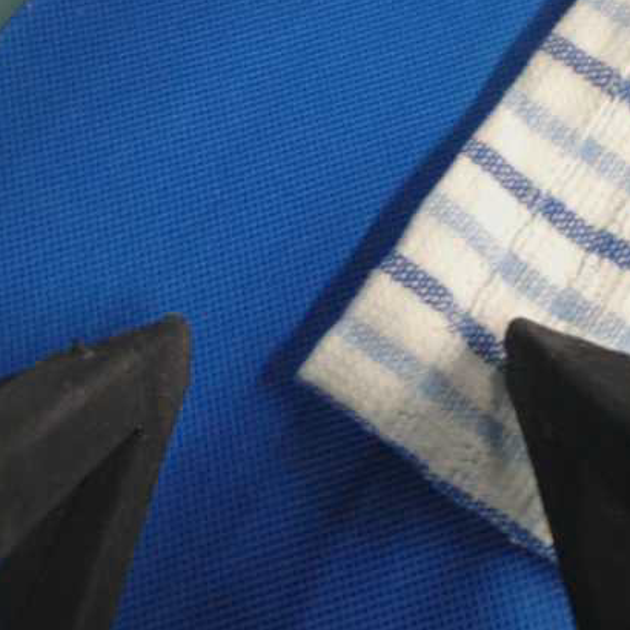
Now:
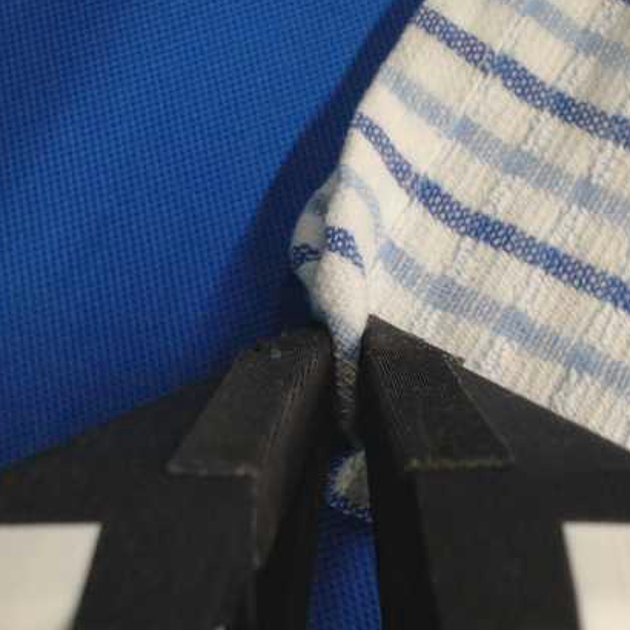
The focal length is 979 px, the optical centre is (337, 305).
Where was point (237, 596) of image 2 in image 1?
on the gripper
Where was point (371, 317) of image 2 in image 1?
moved
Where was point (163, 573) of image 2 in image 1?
on the gripper
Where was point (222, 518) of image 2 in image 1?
on the gripper
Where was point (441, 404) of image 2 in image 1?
on the gripper
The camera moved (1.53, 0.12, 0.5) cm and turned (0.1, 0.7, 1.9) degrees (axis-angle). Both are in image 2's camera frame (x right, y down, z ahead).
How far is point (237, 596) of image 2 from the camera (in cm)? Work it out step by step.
Match in image 1: it moves with the camera, so can't triangulate
Depth by eye: about 7.6 cm
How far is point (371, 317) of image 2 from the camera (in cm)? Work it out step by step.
Match in image 1: it moved, so can't triangulate
Depth by eye: about 15.2 cm
